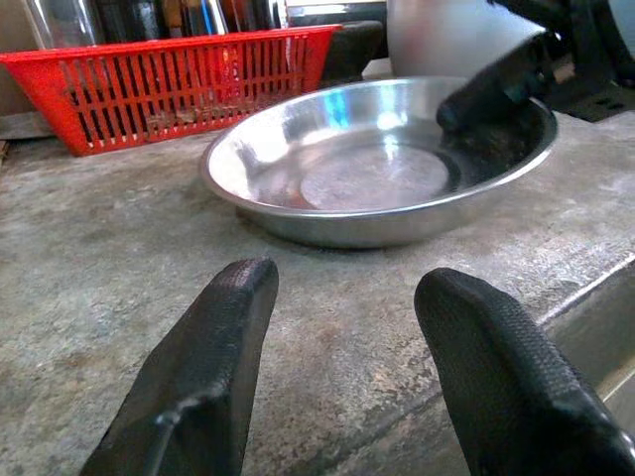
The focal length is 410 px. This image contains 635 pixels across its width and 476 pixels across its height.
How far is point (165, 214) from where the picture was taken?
0.736 ft

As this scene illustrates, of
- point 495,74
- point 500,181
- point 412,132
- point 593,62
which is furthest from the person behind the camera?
point 412,132

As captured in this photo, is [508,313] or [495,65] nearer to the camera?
[508,313]

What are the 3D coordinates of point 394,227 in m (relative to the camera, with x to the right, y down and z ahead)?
(0.028, -0.003, 0.152)

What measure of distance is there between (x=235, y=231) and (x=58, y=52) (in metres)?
0.226

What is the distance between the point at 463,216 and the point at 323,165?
115 millimetres

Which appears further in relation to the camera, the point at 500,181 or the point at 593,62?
the point at 593,62

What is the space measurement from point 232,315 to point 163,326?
0.076 metres

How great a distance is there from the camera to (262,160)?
24.9 centimetres

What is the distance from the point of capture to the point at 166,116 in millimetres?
372

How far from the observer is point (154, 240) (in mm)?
197

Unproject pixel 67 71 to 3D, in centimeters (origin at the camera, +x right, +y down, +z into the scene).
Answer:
(-19.5, -12.7, 31.1)

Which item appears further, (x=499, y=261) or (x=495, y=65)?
(x=495, y=65)

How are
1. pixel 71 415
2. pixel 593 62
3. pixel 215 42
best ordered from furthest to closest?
pixel 215 42
pixel 593 62
pixel 71 415

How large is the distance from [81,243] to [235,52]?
0.815 ft

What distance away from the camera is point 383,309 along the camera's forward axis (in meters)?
0.137

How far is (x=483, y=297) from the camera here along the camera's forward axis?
0.078 meters

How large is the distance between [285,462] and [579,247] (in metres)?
0.141

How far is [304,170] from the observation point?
0.834 ft

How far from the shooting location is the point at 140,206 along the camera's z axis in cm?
23.8

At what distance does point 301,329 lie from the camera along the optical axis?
13.1 cm

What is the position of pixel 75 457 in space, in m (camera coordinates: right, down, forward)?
(-0.058, 0.053, 0.096)

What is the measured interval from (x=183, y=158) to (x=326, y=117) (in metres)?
0.125
